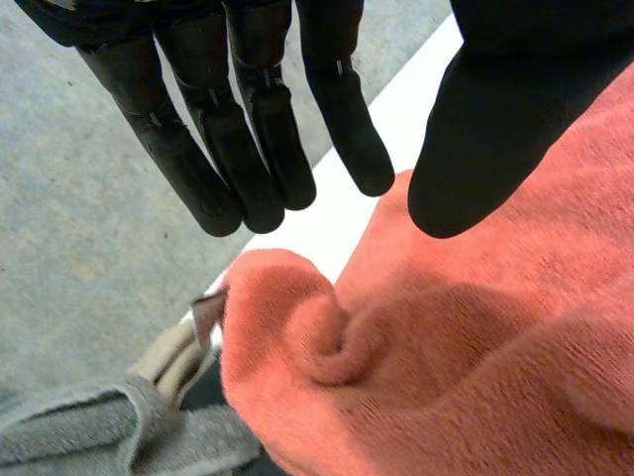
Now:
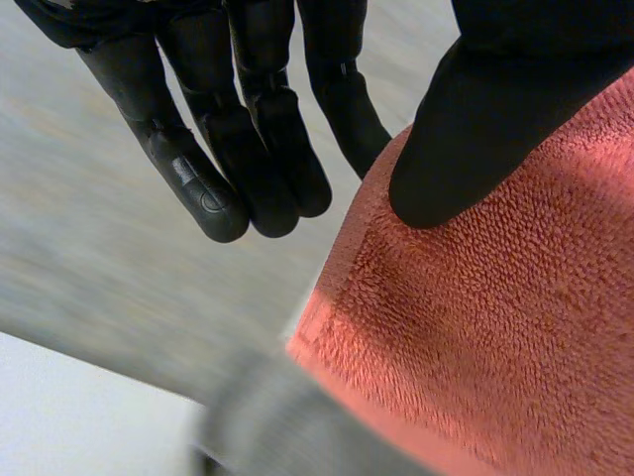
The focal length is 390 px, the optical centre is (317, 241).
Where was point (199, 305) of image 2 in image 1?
[15, 342]
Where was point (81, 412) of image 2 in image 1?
out of view
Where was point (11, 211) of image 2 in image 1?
out of view
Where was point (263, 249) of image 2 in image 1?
[109, 287]
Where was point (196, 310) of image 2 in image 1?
[10, 348]
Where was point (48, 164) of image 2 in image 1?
out of view
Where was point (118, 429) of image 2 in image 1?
out of view
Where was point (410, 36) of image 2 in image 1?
[308, 100]
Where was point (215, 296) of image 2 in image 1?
[39, 333]
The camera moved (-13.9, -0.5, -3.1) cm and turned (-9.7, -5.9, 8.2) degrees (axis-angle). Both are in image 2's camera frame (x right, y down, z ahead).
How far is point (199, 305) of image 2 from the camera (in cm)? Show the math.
Match in image 1: (15, 342)
Lens distortion: small
Corrected for the turn = (15, 342) rotated by (9.7, 5.9, -8.2) degrees = (94, 304)
Shift in x = 94 − 199 = -105 px
Pixels from centre = 94 − 317 = -223 px
Depth = (focal length × move right − pixels from centre × move ahead) / shift = (390 × (-13.9) − (-223) × (-3.1)) / (-105) = (-5421 − 691.3) / (-105) = -6112.3 / (-105) = 58.2 cm
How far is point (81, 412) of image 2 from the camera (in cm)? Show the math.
Match in image 1: out of view, so can't triangulate
Estimated depth ≈ 52.3 cm
